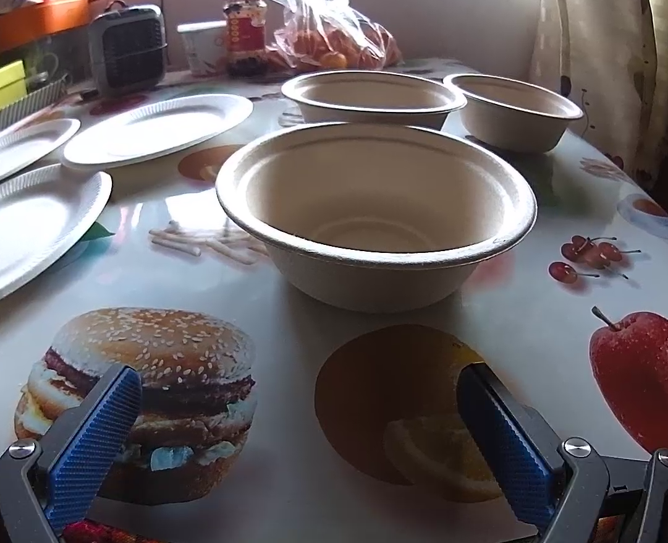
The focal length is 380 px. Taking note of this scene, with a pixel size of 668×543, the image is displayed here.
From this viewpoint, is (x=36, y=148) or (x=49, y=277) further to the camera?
(x=36, y=148)

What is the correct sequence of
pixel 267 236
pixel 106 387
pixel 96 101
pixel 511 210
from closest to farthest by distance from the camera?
pixel 106 387, pixel 267 236, pixel 511 210, pixel 96 101

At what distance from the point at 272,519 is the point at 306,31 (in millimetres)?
589

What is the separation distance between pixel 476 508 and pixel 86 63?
1.00 metres

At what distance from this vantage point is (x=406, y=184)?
196 mm

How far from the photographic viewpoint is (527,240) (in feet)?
0.65

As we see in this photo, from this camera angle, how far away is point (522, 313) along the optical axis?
154mm

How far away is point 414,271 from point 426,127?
0.431 feet

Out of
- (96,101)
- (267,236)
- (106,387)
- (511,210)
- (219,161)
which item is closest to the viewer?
(106,387)

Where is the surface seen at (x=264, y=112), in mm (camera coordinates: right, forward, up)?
(-67, 350, 158)

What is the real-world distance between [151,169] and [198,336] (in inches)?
6.76

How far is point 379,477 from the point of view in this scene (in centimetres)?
10.1

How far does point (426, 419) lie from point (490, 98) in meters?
0.33

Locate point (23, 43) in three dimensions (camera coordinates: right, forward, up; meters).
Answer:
(-0.612, 0.466, 0.458)

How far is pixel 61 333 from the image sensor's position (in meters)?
0.13

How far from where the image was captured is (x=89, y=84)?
0.63 meters

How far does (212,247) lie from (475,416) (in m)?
0.14

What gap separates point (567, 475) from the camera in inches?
2.41

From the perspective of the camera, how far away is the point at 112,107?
1.340 ft

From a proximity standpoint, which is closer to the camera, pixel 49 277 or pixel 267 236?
pixel 267 236

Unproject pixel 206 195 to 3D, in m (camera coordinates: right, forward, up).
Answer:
(-0.078, 0.222, 0.047)

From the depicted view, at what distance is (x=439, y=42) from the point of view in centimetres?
67.6

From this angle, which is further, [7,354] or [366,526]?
[7,354]
